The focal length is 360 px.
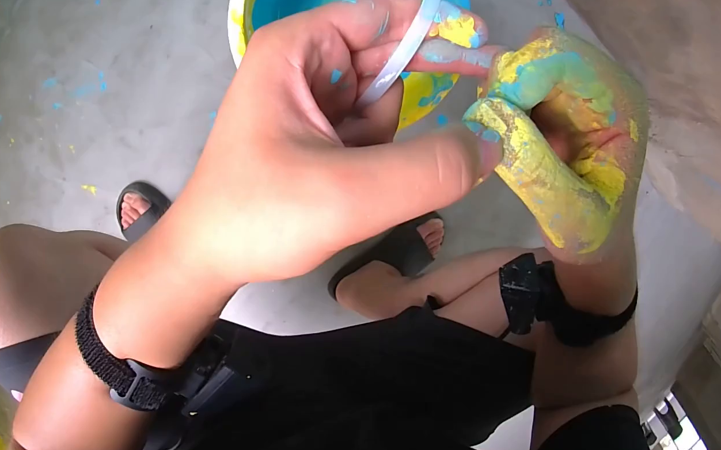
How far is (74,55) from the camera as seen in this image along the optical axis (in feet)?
1.345

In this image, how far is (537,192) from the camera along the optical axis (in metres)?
0.112

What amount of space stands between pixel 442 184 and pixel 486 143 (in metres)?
0.028

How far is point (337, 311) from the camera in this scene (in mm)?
784

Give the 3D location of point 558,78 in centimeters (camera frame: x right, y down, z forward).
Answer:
(7.1, -4.9, 10.2)

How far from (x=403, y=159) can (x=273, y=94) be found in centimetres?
4.7

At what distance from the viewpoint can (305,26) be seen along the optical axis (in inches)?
4.13

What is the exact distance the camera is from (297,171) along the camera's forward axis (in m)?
0.093

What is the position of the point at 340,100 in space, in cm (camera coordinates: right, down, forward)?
(-0.8, -5.3, 14.5)

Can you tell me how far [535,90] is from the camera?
106 millimetres

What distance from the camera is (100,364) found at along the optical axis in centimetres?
12.6

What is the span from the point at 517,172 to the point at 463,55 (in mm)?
57

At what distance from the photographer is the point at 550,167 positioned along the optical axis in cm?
10.8

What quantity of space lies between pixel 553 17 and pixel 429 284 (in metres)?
0.609

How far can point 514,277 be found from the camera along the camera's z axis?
0.751ft

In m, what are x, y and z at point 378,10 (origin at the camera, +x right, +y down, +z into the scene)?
(0.009, -0.078, 0.112)

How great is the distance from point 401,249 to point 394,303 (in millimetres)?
178
